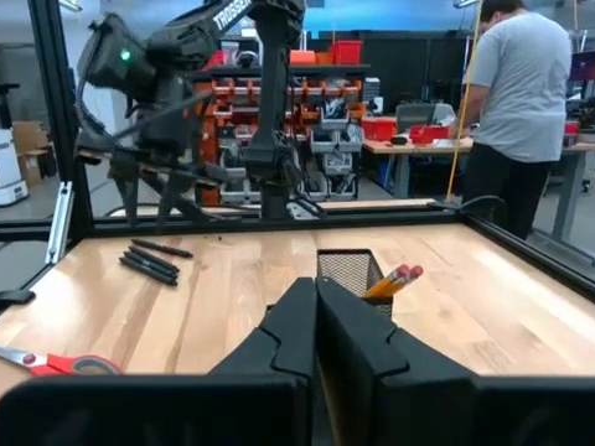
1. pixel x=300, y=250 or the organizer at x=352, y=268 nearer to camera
That would be the organizer at x=352, y=268.
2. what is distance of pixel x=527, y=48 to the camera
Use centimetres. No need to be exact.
I'd say 146 cm.
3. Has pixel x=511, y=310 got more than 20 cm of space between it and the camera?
yes
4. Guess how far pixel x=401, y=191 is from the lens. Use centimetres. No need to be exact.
The depth is 264 cm.
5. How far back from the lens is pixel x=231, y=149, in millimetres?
2140 mm.
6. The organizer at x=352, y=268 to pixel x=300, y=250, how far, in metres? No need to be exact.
I'd say 0.26 m.
